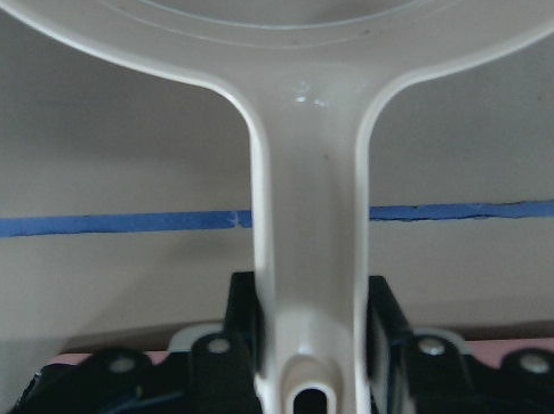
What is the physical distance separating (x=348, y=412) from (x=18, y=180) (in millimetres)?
159

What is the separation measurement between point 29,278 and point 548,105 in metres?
0.24

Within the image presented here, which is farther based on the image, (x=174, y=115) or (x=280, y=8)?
(x=174, y=115)

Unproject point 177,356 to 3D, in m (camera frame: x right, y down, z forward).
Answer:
(-0.020, 0.031, 0.109)

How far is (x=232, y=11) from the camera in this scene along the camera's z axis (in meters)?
0.18

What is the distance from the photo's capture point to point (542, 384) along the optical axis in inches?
3.91

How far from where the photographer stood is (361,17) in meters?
0.18

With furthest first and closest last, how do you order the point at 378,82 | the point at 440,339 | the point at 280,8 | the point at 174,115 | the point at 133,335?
the point at 133,335 → the point at 174,115 → the point at 280,8 → the point at 378,82 → the point at 440,339

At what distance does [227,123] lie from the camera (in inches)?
8.53

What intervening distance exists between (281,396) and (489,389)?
0.06 meters

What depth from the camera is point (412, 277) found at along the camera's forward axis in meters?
0.26

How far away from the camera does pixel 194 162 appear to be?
22.2 cm

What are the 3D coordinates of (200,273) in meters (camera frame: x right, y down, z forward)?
(-0.035, 0.030, 0.243)

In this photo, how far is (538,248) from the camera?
258 millimetres

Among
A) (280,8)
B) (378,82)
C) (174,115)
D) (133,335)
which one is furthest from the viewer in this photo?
(133,335)

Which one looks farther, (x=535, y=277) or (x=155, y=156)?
(x=535, y=277)

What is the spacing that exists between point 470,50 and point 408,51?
0.02 metres

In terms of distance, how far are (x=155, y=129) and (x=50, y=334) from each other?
112mm

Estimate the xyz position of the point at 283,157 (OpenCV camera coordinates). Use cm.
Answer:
(0.2, -1.3, 14.4)

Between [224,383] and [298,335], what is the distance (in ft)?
0.19

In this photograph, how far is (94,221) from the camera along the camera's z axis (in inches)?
8.95

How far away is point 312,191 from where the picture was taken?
0.477 ft

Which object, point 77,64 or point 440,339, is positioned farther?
point 77,64
